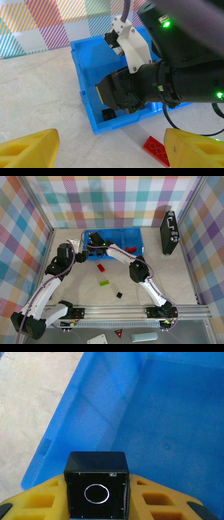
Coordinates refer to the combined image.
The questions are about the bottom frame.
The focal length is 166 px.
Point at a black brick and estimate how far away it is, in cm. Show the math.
Position in the image: (96, 466)
Edges: (67, 487), (129, 487)
Span in the image = 129 - 67 = 62 px
Physical span ≈ 2.9 cm
Depth = focal length · physical span / span in the image = 166 · 2.9 / 62 = 7.8 cm
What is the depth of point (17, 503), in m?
0.063
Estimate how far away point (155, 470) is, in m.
0.184
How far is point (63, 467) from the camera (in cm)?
13.3
